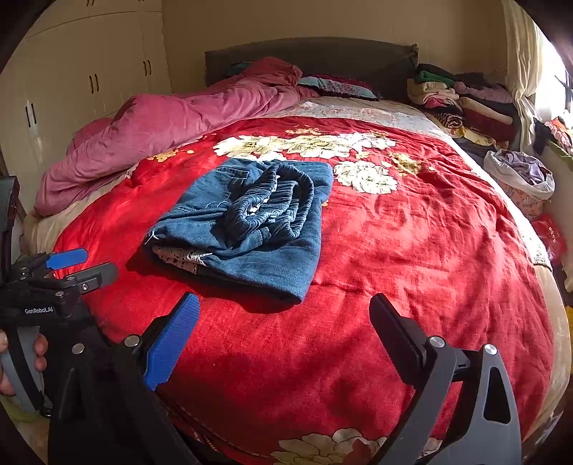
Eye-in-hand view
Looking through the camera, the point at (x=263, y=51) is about 158.4cm away.
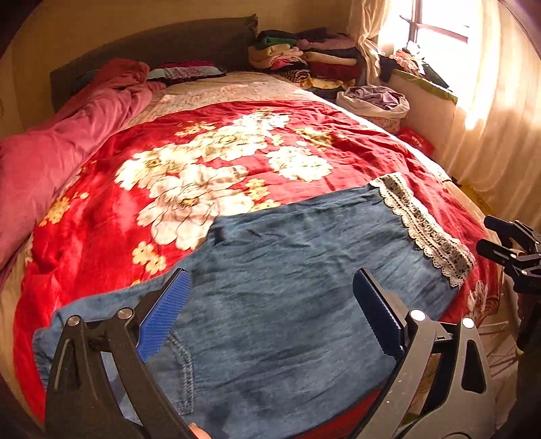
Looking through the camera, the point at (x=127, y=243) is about 21.2cm away.
